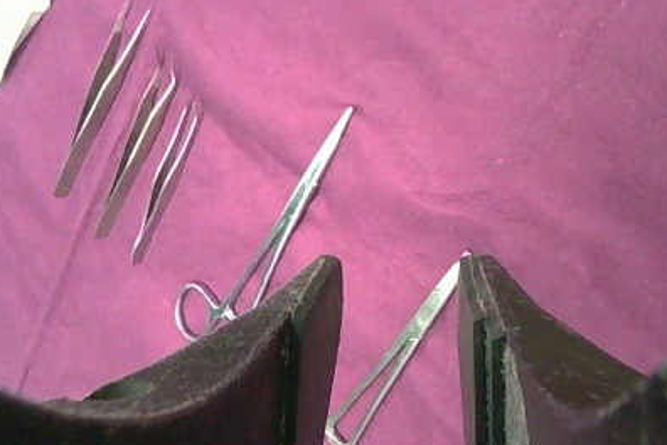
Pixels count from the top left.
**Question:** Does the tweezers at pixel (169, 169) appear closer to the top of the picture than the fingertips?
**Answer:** yes

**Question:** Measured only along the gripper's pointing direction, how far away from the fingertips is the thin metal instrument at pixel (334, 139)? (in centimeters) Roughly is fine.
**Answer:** 11

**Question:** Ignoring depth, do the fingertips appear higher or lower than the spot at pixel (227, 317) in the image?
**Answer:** higher

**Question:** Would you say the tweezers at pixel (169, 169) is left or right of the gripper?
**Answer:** left

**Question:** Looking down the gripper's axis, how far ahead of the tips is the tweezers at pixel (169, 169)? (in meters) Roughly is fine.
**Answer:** 0.14

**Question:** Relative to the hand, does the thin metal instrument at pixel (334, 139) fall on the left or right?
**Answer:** left

